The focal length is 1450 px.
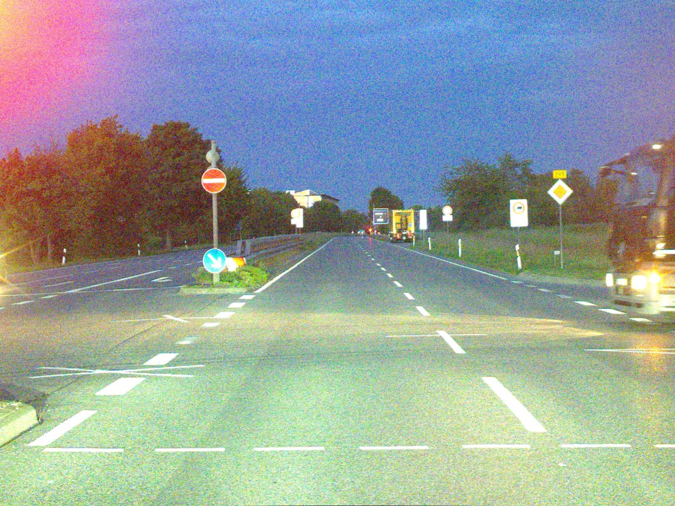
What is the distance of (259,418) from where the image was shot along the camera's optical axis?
11698 millimetres

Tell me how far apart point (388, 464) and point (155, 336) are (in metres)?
11.6

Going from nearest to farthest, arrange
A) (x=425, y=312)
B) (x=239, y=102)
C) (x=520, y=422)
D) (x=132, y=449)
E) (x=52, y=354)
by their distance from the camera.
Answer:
(x=132, y=449), (x=520, y=422), (x=52, y=354), (x=425, y=312), (x=239, y=102)

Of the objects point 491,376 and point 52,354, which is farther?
point 52,354

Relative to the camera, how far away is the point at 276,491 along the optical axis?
842cm

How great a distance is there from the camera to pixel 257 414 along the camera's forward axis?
39.2 feet

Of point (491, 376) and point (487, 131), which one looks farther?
point (487, 131)

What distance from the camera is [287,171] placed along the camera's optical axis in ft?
116

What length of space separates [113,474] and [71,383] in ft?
17.9

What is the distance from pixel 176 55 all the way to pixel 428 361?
63.8 ft

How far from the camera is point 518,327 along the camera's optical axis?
2269cm

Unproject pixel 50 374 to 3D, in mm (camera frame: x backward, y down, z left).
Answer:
(-15293, 1278, 3031)

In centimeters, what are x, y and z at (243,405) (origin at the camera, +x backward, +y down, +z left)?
(-1263, 132, 82)

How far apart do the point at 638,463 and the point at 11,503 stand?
13.3 ft

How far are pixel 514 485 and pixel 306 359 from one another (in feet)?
28.3

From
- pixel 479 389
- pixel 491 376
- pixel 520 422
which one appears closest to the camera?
pixel 520 422

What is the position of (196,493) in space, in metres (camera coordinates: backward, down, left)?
(-8.43, 1.39, 0.82)

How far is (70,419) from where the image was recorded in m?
11.6

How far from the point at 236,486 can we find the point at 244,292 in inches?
978

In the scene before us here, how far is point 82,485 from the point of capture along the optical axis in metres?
8.67

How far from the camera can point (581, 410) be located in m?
12.2

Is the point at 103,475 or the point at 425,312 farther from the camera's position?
the point at 425,312

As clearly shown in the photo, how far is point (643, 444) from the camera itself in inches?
407
